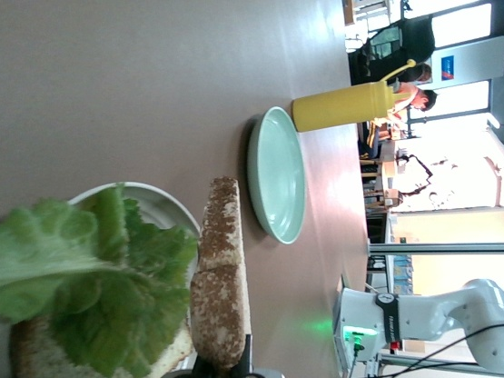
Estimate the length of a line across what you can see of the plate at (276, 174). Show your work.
Physical size ≈ 19.2 cm
Edges: (270, 108), (281, 241)
Size in the image = √((281 - 270)² + (241 - 108)²) = 133 px
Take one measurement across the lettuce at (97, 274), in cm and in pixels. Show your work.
Physical size ≈ 11.2 cm
Edges: (5, 220), (179, 323)
Size in the image = √((179 - 5)² + (323 - 220)²) = 202 px
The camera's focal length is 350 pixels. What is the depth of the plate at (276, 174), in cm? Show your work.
Distance = focal length · physical size / size in the image = 350 · 19.2 / 133 = 50.5 cm
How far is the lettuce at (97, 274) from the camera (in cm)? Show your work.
Distance = focal length · physical size / size in the image = 350 · 11.2 / 202 = 19.4 cm
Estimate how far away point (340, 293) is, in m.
0.969
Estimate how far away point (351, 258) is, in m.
1.195
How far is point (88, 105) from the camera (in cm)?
24.4
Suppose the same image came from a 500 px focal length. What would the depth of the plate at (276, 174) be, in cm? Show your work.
Distance = focal length · physical size / size in the image = 500 · 19.2 / 133 = 72.2 cm
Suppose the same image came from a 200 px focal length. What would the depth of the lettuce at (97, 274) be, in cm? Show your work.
Distance = focal length · physical size / size in the image = 200 · 11.2 / 202 = 11.1 cm
